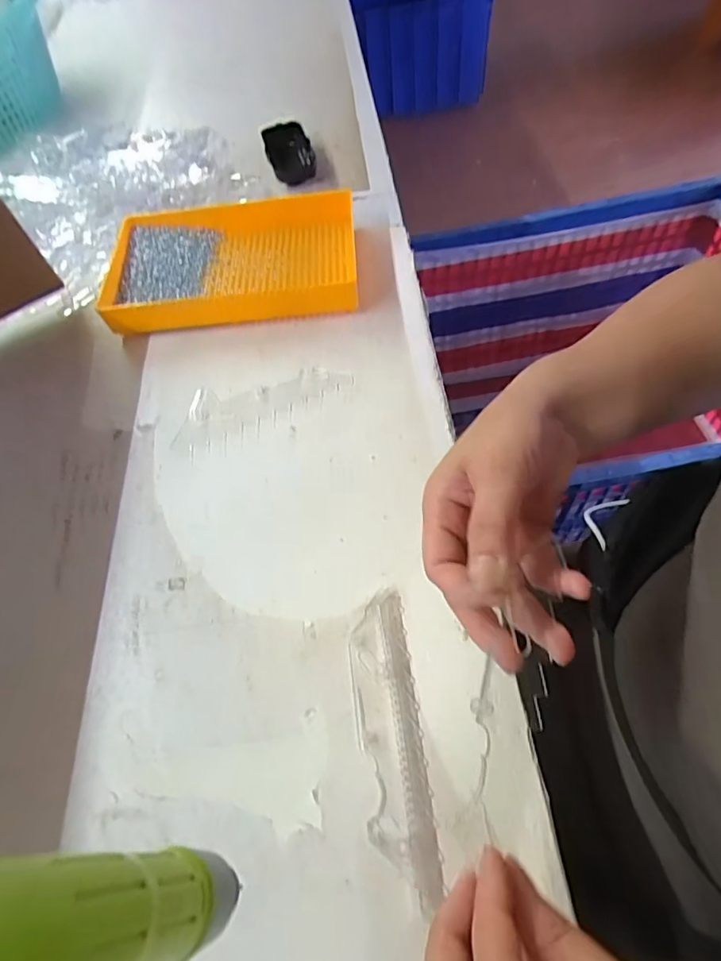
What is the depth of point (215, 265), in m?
0.505
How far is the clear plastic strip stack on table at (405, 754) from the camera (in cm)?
31.0
